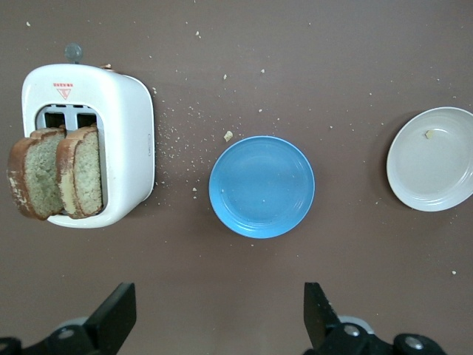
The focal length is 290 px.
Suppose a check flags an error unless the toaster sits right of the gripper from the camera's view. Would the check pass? No
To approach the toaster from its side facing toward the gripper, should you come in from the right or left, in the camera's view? Right
